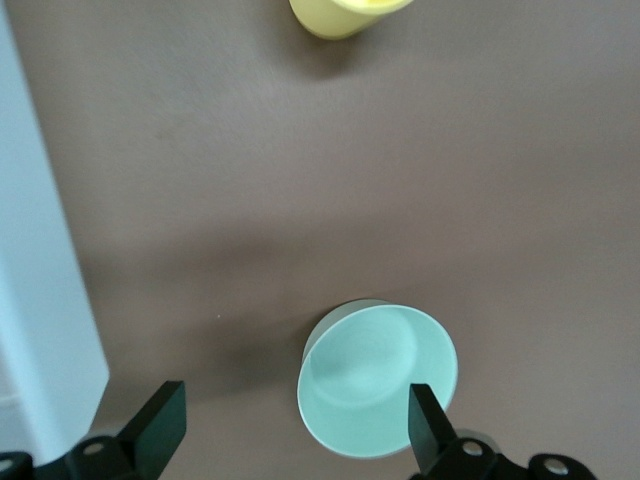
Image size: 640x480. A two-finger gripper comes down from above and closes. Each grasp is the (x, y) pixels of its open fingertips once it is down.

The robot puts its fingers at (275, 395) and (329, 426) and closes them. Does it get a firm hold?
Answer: No

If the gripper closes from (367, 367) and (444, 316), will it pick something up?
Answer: Yes

